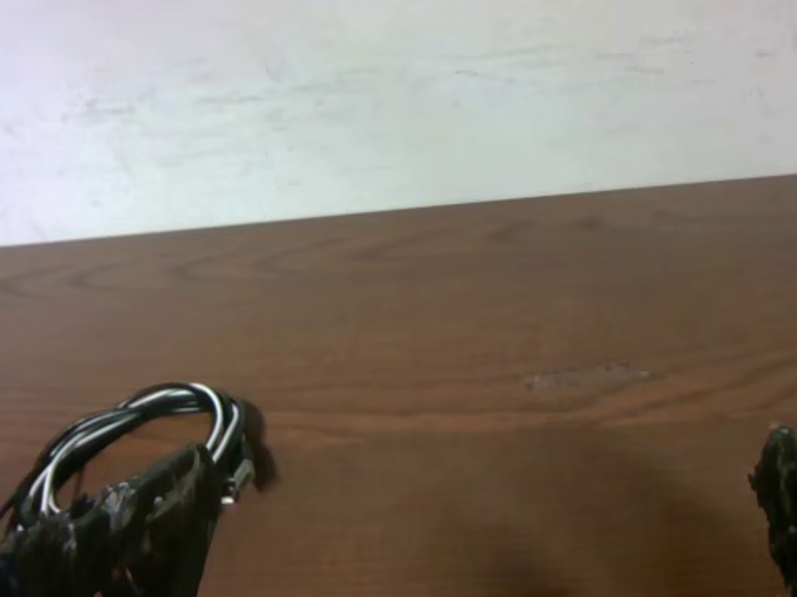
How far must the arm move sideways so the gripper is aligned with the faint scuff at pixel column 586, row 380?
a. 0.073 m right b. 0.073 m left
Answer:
a. 0.073 m right
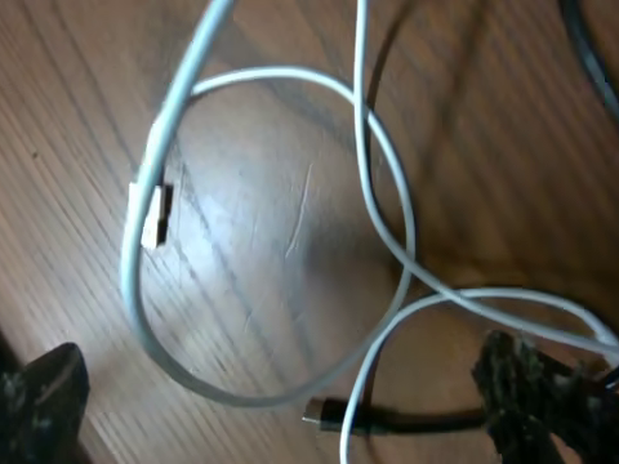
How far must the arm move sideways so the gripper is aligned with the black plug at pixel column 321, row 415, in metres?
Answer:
0.020 m right
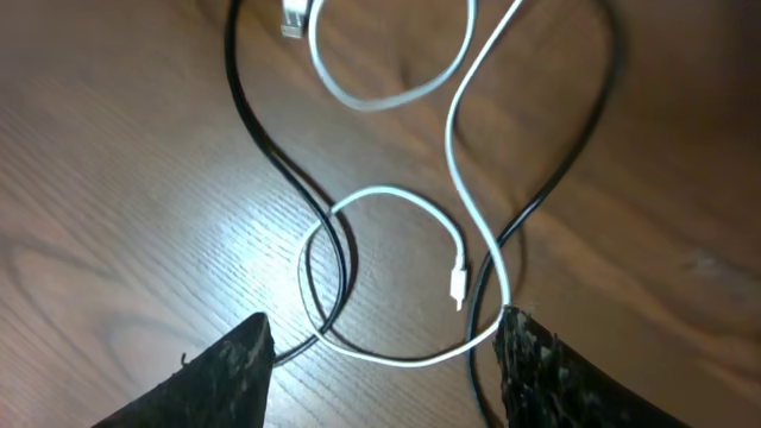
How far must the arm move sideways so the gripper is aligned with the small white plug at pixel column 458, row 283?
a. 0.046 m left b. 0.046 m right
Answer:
b. 0.046 m right
